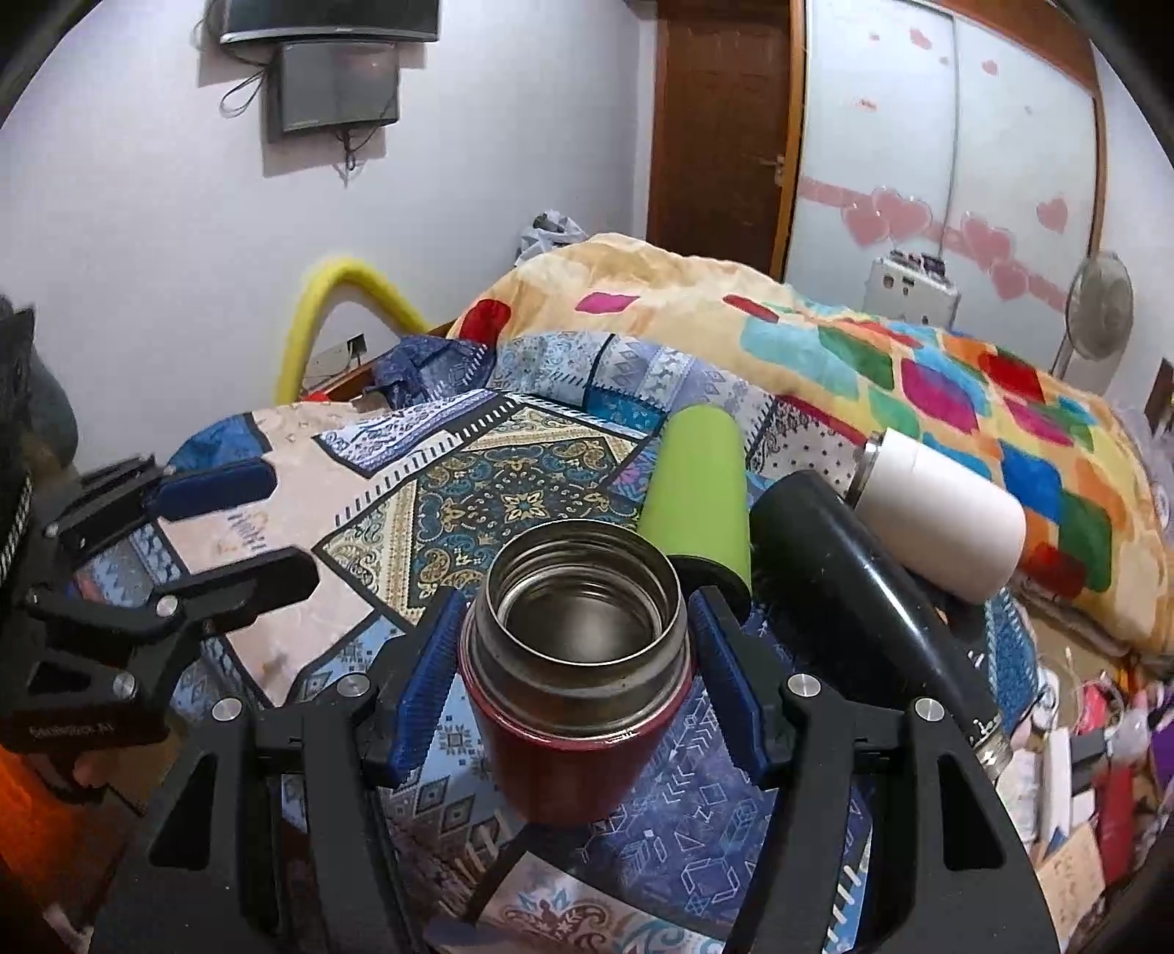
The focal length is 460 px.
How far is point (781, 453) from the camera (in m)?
0.507
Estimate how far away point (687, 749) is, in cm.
17.7
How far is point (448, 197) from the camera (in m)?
1.309
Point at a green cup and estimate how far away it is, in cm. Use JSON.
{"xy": [701, 500], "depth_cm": 22.6}
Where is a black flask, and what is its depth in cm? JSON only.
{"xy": [874, 595], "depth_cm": 17.7}
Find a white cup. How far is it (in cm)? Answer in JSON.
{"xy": [947, 514], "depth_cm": 21.0}
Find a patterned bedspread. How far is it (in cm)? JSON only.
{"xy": [470, 507], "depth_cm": 31.0}
